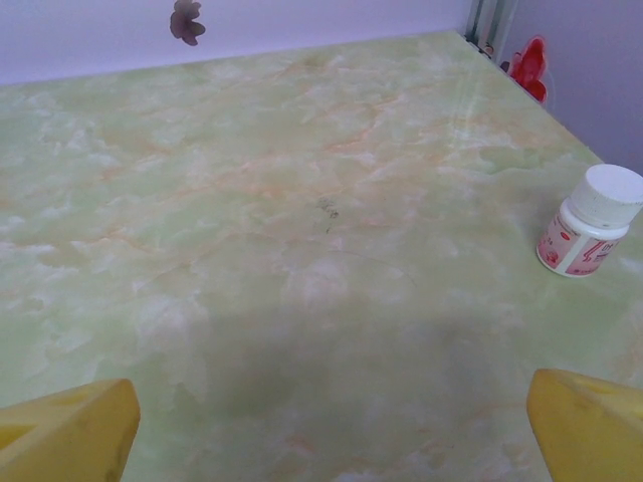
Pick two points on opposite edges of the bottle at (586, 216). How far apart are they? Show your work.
Actual size: about 2.9 cm
Endpoints: (565, 200), (619, 241)
Apparent size = sqrt((619 - 565)^2 + (241 - 200)^2) = 68 px
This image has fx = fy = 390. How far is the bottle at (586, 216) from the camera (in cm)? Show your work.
Depth = focal length * actual size / apparent size = 390 * 2.9 / 68 = 16.6 cm
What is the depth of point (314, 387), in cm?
16.1
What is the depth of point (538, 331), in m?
0.175
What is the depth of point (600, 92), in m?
0.324
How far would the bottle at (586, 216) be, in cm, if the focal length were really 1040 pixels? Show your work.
Depth = focal length * actual size / apparent size = 1040 * 2.9 / 68 = 44.4 cm
